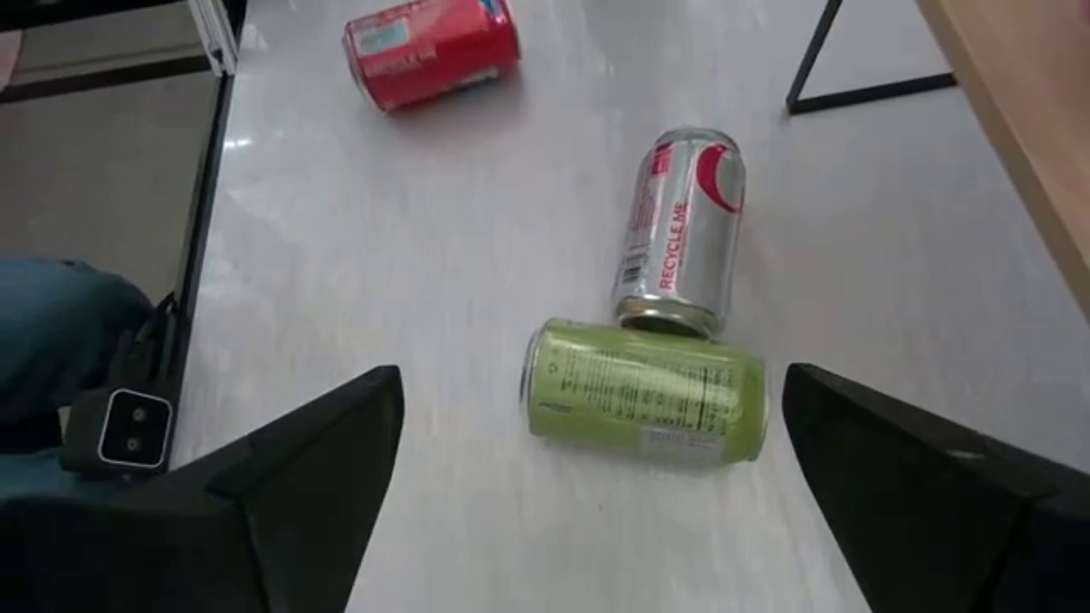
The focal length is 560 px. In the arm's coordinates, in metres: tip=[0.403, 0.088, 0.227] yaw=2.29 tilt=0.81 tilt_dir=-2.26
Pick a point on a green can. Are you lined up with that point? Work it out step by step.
Green can: pixel (644, 392)
Going straight down, the gripper lands at: (629, 507)
Error right in the picture ≈ 0.012 m
Error up in the picture ≈ 0.047 m
Picture right, in the arm's axes = (cos(yaw), sin(yaw)) = (cos(2.29), sin(2.29)) = (-0.659, 0.752)
Picture up, in the arm's axes = (-sin(yaw), cos(yaw)) = (-0.752, -0.659)
Move = error right * picture right + error up * picture up = 0.012 * (-0.659, 0.752) + 0.047 * (-0.752, -0.659) = (-0.043, -0.022) m
Goal = tip + move = (0.403, 0.088) + (-0.043, -0.022) = (0.360, 0.066) m
Distance to move = sqrt((-0.043)^2 + (-0.022)^2) = 0.048 m
Lined up (within 0.02 m)? 0.048 >= 0.02, so no
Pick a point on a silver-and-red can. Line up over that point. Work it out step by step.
Silver-and-red can: pixel (683, 234)
Going straight down, the gripper lands at: (629, 507)
Error right in the picture ≈ 0.039 m
Error up in the picture ≈ 0.132 m
Picture right, in the arm's axes = (cos(yaw), sin(yaw)) = (cos(2.29), sin(2.29)) = (-0.659, 0.752)
Picture up, in the arm's axes = (-sin(yaw), cos(yaw)) = (-0.752, -0.659)
Move = error right * picture right + error up * picture up = 0.039 * (-0.659, 0.752) + 0.132 * (-0.752, -0.659) = (-0.125, -0.058) m
Goal = tip + move = (0.403, 0.088) + (-0.125, -0.058) = (0.278, 0.030) m
Distance to move = sqrt((-0.125)^2 + (-0.058)^2) = 0.138 m
Lined up already (within 0.02 m)? 0.138 >= 0.02, so no
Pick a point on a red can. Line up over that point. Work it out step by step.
Red can: pixel (431, 50)
Going straight down, the gripper lands at: (629, 507)
Error right in the picture ≈ -0.117 m
Error up in the picture ≈ 0.293 m
Picture right, in the arm's axes = (cos(yaw), sin(yaw)) = (cos(2.29), sin(2.29)) = (-0.659, 0.752)
Picture up, in the arm's axes = (-sin(yaw), cos(yaw)) = (-0.752, -0.659)
Move = error right * picture right + error up * picture up = -0.117 * (-0.659, 0.752) + 0.293 * (-0.752, -0.659) = (-0.143, -0.281) m
Goal = tip + move = (0.403, 0.088) + (-0.143, -0.281) = (0.260, -0.193) m
Distance to move = sqrt((-0.143)^2 + (-0.281)^2) = 0.315 m
Lined up already (within 0.02 m)? 0.315 >= 0.02, so no
